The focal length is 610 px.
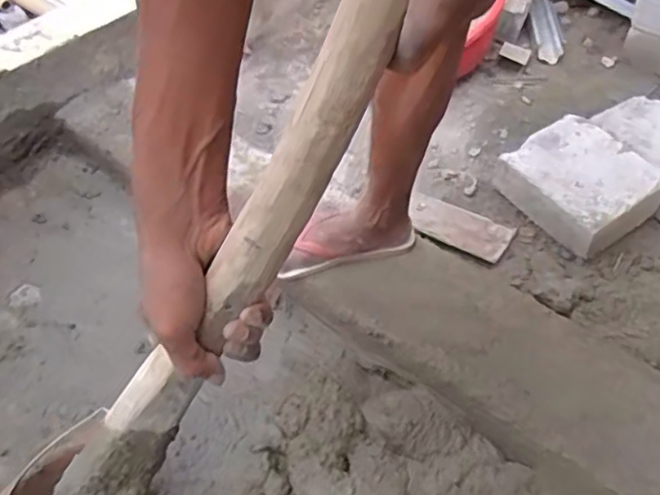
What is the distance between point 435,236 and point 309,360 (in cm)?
34.1

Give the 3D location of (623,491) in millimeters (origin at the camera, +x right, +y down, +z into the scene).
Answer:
(356, 295, 729)

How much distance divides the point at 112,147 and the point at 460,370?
82.6 cm

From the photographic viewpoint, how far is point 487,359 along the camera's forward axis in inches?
33.75

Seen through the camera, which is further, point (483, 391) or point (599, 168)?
point (599, 168)

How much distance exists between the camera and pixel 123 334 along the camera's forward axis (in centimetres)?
103.1

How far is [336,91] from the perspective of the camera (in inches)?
12.10

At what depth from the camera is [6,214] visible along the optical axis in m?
1.237

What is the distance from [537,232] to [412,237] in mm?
288

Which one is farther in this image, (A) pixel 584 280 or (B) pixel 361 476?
(A) pixel 584 280

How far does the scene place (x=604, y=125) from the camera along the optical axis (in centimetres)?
117.6

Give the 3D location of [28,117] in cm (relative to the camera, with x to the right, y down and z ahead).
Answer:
(-61.1, -26.4, 125.0)

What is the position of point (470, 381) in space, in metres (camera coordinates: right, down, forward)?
(0.195, 0.186, 0.839)

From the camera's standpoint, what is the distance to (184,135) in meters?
0.372

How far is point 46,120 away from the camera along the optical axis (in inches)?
50.42

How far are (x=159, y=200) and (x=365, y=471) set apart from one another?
31.0 cm

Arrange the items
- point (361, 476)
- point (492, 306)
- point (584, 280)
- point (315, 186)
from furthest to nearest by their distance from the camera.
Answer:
point (584, 280)
point (492, 306)
point (361, 476)
point (315, 186)

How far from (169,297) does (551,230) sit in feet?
2.932

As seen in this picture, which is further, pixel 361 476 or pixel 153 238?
pixel 361 476

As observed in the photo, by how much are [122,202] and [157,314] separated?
90.9 centimetres

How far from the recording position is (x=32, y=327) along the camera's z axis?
104.8cm

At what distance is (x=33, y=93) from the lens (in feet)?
4.052

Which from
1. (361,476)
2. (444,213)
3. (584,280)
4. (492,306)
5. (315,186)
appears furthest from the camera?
(444,213)
